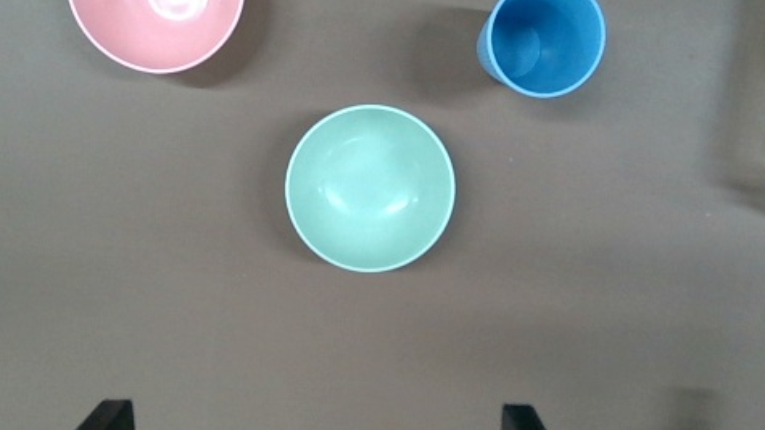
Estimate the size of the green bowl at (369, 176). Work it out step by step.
Physical span ~ 13.7 cm
Edges: (285, 188), (454, 188)
Span in pixels = 454 - 285 = 169 px
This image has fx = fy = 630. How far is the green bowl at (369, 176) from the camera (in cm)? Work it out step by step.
Depth = focal length * physical span / span in pixels = 630 * 13.7 / 169 = 51.1 cm
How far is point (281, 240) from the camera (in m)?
0.558
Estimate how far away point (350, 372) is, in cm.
57.8
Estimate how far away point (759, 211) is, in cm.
56.2
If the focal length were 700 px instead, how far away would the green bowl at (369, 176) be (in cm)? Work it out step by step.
Depth = focal length * physical span / span in pixels = 700 * 13.7 / 169 = 56.7 cm
